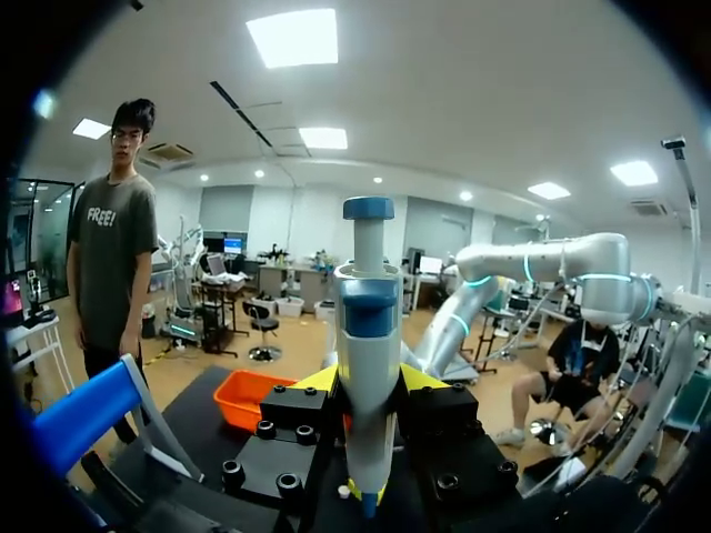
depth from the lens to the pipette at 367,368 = 0.3 feet
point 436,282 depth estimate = 16.7 feet
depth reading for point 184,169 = 10.1 feet
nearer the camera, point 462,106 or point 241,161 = point 462,106
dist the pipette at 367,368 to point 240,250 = 19.1 feet
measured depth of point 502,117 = 5.2 feet
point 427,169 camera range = 11.6 feet
